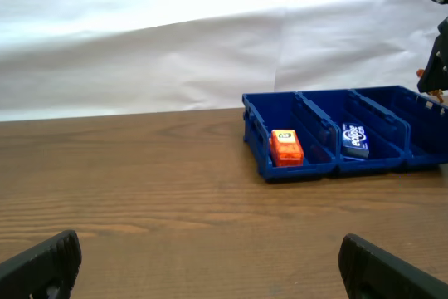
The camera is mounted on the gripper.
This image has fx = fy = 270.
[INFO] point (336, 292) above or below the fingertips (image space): below
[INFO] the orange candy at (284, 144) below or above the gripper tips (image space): above
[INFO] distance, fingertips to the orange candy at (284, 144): 12.6 inches
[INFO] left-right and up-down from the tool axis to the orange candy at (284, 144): 3.9 inches to the right and 3.6 inches down
